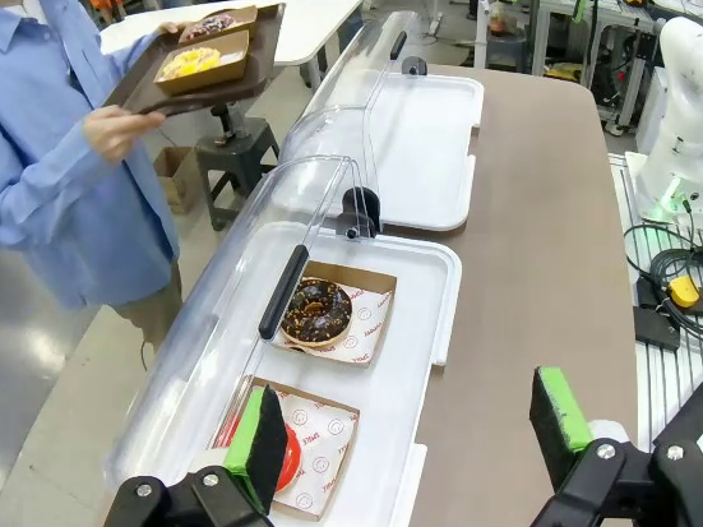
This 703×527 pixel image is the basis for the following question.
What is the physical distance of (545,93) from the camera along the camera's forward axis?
92.2 cm

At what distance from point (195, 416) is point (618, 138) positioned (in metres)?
2.738

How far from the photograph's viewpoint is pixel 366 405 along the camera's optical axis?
50.9cm

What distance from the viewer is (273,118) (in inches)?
98.65

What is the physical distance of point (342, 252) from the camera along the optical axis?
64.3 cm

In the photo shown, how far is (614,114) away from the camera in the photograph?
93.58 inches

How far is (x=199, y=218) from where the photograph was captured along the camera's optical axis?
2045mm

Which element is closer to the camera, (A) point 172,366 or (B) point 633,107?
(A) point 172,366

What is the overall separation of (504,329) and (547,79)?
2.315 feet

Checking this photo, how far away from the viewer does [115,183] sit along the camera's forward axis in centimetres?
61.7

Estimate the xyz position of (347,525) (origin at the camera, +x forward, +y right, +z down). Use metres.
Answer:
(0.424, -0.006, 0.269)

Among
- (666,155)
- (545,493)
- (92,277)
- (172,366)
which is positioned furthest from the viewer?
(666,155)

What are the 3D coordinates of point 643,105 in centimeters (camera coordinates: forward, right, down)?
(227.8, 175.5, -94.8)

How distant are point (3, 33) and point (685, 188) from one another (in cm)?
122.2

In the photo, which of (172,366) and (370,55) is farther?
(370,55)

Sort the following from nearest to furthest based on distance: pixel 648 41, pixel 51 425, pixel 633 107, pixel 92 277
pixel 92 277
pixel 51 425
pixel 648 41
pixel 633 107

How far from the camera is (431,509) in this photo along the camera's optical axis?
433 mm

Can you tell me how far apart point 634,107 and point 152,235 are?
2747 millimetres

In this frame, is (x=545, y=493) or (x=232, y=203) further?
(x=232, y=203)

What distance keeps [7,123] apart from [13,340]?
5.019 ft

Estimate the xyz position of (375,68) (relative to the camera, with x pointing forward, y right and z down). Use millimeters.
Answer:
(643, 35, -289)

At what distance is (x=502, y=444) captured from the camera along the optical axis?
18.55 inches

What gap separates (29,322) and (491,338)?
1.819 metres
